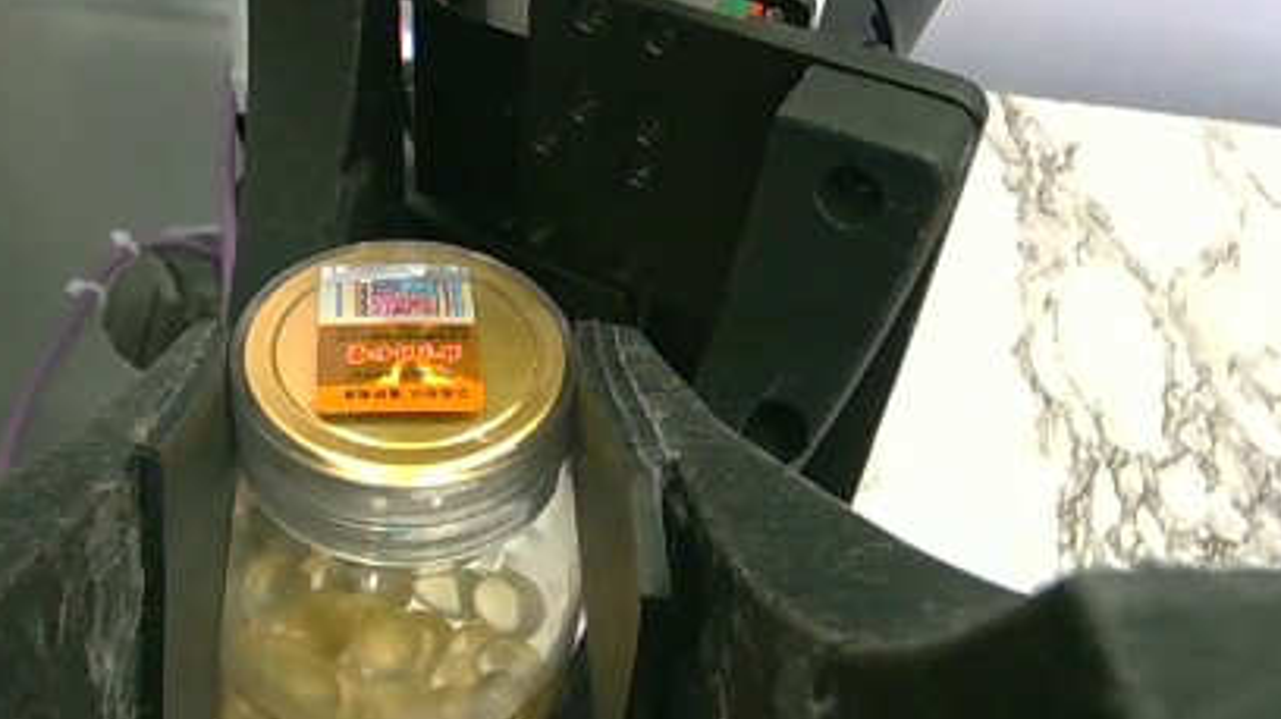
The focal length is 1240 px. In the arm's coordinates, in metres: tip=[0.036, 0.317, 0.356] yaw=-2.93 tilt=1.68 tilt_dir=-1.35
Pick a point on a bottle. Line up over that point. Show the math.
Bottle: at (403, 598)
Spot straight below the gripper: (410, 349)
Offset right in the image ≈ 0.000 m
Offset up in the image ≈ -0.031 m
Image right, in the arm's axes = (cos(yaw), sin(yaw)) = (cos(-2.93), sin(-2.93)) = (-0.978, -0.210)
Image up, in the arm's axes = (-sin(yaw), cos(yaw)) = (0.210, -0.978)
Move = offset right · image right + offset up · image up = 0.000 · (-0.978, -0.210) + (-0.031) · (0.210, -0.978) = (-0.007, 0.030) m
New position = tip + move = (0.036, 0.317) + (-0.007, 0.030) = (0.029, 0.347) m
Distance to move = √((-0.007)² + 0.030²) = 0.031 m
Already lined up (within 0.02 m)? 0.031 ≥ 0.02, so no
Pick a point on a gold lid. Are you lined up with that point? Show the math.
Gold lid: at (394, 481)
Spot straight below the gripper: (410, 349)
Offset right in the image ≈ -0.002 m
Offset up in the image ≈ -0.025 m
Image right, in the arm's axes = (cos(yaw), sin(yaw)) = (cos(-2.93), sin(-2.93)) = (-0.978, -0.210)
Image up, in the arm's axes = (-sin(yaw), cos(yaw)) = (0.210, -0.978)
Move = offset right · image right + offset up · image up = -0.002 · (-0.978, -0.210) + (-0.025) · (0.210, -0.978) = (-0.003, 0.025) m
New position = tip + move = (0.036, 0.317) + (-0.003, 0.025) = (0.033, 0.342) m
Distance to move = √((-0.003)² + 0.025²) = 0.025 m
Lined up (within 0.02 m)? 0.025 ≥ 0.02, so no
